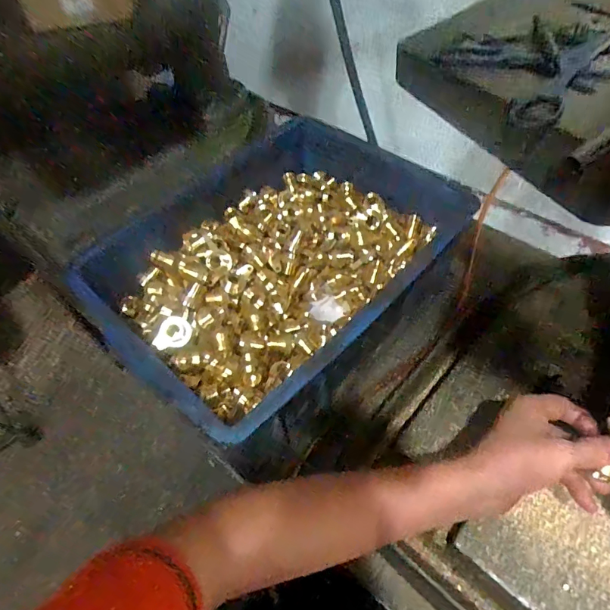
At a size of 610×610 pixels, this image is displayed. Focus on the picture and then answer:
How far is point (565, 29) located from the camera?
418 millimetres

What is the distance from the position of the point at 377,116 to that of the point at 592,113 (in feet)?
3.61

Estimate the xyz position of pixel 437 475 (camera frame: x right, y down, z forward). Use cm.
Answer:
(9.6, 12.3, 31.9)

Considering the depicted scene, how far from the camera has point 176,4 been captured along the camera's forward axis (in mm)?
656

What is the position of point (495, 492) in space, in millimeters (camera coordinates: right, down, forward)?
(136, 134, 318)

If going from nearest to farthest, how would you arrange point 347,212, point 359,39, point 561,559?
point 561,559 → point 347,212 → point 359,39

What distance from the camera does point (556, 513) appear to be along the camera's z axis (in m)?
0.38

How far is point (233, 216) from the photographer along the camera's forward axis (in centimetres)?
60.9

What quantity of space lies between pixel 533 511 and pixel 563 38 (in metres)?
0.43

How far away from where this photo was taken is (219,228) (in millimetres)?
589

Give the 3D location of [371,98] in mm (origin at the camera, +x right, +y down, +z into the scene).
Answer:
(203, -627, 1345)

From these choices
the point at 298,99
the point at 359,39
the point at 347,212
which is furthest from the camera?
the point at 298,99

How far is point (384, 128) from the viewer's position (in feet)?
4.57

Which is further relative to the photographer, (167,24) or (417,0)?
(417,0)

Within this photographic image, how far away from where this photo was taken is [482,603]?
15.02 inches

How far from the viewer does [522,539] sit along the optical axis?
1.230ft

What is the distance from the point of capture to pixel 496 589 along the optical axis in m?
0.38

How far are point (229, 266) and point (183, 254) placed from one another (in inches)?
2.91

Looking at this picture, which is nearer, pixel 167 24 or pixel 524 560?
pixel 524 560

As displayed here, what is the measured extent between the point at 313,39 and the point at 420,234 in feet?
3.90

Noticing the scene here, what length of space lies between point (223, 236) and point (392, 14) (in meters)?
1.06

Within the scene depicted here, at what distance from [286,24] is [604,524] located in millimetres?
1563

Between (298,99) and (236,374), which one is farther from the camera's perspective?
(298,99)
